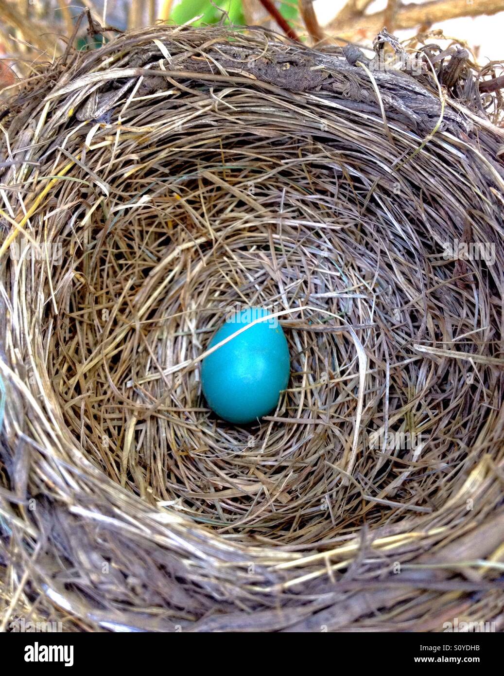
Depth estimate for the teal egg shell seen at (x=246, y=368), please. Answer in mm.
164 mm
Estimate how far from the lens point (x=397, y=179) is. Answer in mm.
165 mm
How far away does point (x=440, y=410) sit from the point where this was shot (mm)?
160 mm
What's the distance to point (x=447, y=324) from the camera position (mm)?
163 mm
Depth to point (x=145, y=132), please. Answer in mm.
160 mm
